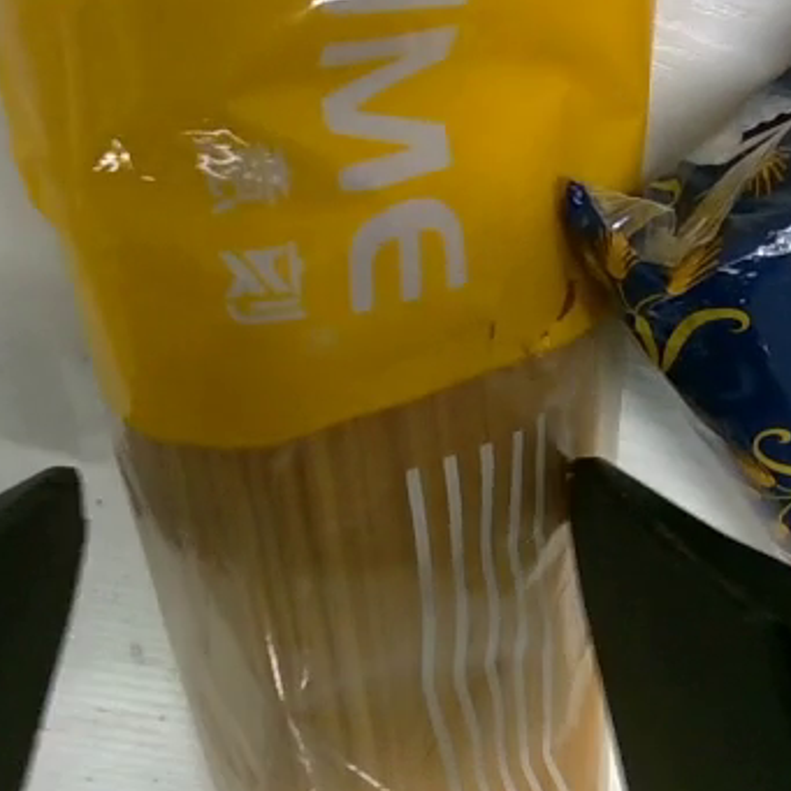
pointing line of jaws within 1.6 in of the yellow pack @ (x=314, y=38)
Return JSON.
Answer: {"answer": false}
